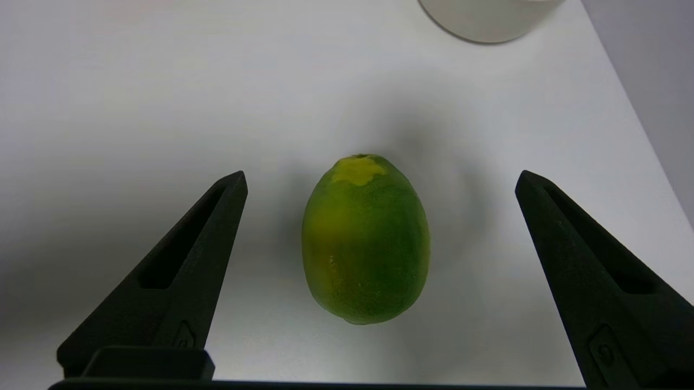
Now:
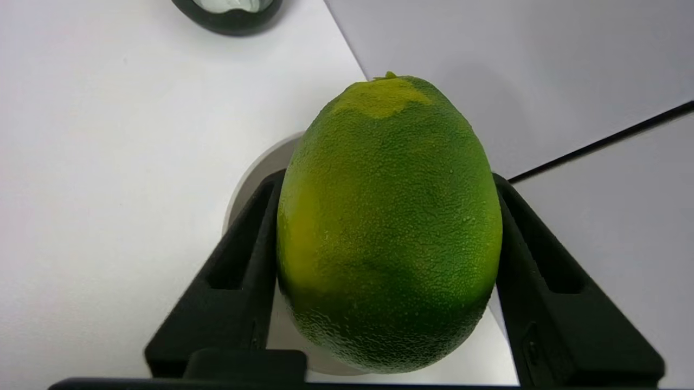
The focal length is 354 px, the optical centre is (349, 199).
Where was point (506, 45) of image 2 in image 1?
out of view
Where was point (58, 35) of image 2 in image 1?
out of view
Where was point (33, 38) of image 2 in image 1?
out of view
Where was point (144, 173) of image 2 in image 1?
out of view
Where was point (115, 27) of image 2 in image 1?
out of view
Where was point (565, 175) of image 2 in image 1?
out of view
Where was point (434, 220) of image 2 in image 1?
moved
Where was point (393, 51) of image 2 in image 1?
out of view
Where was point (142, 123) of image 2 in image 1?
out of view
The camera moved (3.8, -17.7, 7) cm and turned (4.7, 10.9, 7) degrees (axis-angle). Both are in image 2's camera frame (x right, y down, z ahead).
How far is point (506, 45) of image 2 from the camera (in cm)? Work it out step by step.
Match in image 1: out of view, so can't triangulate
Depth: about 18.1 cm
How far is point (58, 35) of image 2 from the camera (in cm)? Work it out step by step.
Match in image 1: out of view, so can't triangulate
Depth: about 21.5 cm
